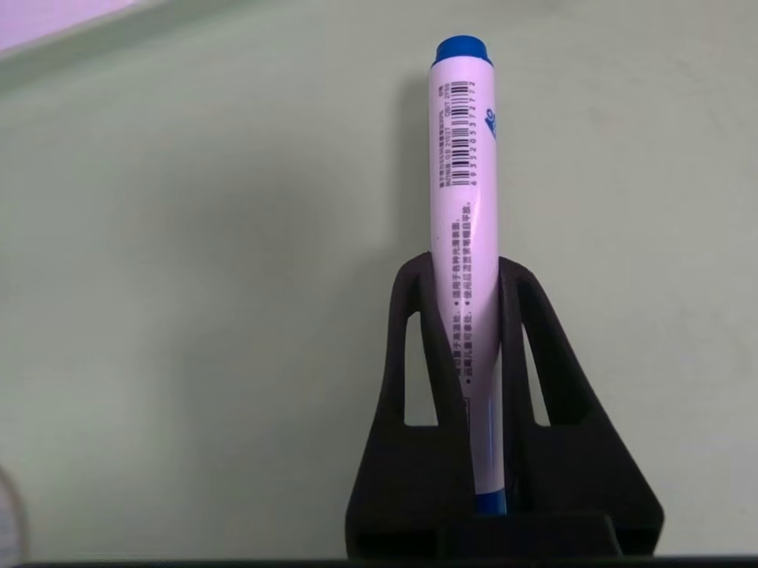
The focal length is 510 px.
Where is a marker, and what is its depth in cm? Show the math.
Pixel: (460, 77)
Opposite edges: (436, 275), (497, 274)
Size in pixels = √((497 - 436)² + (275 - 274)²) = 61 px
True size ≈ 1.4 cm
Depth = focal length × true size / size in pixels = 510 × 1.4 / 61 = 11.7 cm
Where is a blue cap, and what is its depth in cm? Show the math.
Pixel: (456, 46)
Opposite edges: (437, 50), (485, 50)
Size in pixels = 485 - 437 = 48 px
True size ≈ 1.1 cm
Depth = focal length × true size / size in pixels = 510 × 1.1 / 48 = 11.7 cm
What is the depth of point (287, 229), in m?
0.161
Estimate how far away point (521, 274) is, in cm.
11.5
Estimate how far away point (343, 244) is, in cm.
15.8
